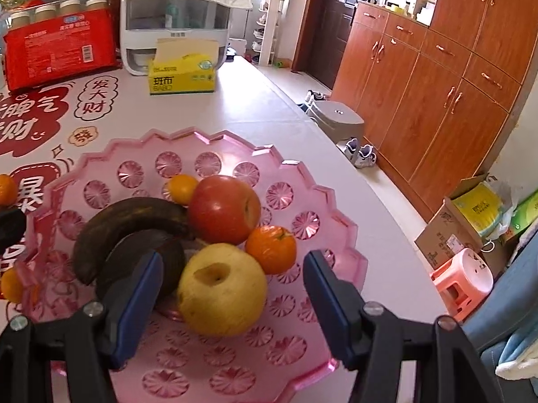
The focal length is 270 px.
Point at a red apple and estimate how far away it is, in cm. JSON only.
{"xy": [225, 209], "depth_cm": 22.8}
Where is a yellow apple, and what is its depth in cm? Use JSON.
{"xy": [223, 289], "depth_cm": 17.2}
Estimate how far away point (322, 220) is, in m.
0.242
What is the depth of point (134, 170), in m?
0.272
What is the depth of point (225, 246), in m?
0.203
